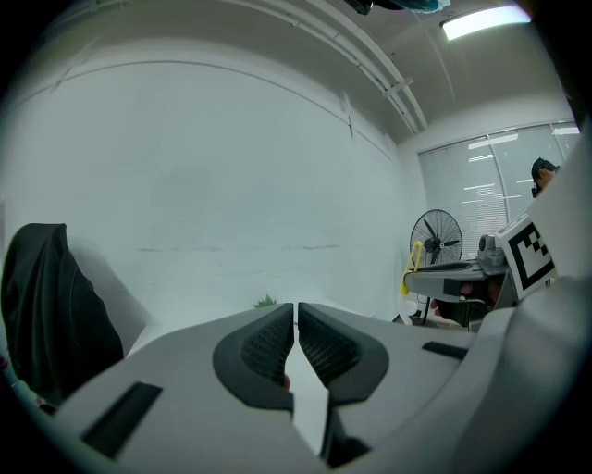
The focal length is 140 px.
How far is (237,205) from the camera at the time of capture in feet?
1.90

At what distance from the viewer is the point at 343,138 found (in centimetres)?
100.8

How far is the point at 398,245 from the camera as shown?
57.78 inches

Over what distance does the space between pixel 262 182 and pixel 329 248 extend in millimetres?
547

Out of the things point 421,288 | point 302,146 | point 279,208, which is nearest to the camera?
point 421,288

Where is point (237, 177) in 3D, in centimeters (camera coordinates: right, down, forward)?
(-26.8, -26.6, 57.9)

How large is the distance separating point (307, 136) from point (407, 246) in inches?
75.37

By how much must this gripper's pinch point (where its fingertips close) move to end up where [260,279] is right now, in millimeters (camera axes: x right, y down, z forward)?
(-177, 149, 516)

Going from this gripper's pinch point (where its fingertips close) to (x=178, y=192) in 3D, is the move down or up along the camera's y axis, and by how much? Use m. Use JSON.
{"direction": "up", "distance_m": 0.229}

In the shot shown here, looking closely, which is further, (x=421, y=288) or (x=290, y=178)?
(x=290, y=178)

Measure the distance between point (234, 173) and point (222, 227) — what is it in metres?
0.25

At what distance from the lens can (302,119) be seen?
2.589ft

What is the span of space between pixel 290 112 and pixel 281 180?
1.711 feet

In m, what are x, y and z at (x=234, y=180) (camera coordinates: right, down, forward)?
(-0.277, -0.246, 0.573)

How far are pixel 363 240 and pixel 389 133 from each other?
2.09 metres

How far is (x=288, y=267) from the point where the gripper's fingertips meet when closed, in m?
0.61

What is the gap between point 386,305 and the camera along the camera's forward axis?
1.31 meters

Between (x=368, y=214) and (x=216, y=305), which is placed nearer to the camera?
(x=216, y=305)

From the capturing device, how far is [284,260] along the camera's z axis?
27.35 inches

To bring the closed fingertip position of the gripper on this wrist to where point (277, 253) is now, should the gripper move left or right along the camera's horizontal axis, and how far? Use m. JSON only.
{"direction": "left", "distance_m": 0.099}

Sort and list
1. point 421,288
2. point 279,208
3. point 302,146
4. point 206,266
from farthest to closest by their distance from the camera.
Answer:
point 302,146 > point 279,208 > point 206,266 > point 421,288

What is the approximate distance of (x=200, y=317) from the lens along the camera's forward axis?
476mm

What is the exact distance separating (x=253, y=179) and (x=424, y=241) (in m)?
1.78

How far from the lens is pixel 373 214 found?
116.0 centimetres

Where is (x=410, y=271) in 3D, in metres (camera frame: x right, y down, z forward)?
(0.158, 0.050, 0.160)

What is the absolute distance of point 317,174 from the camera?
0.83 meters

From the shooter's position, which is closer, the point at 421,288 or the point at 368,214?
the point at 421,288
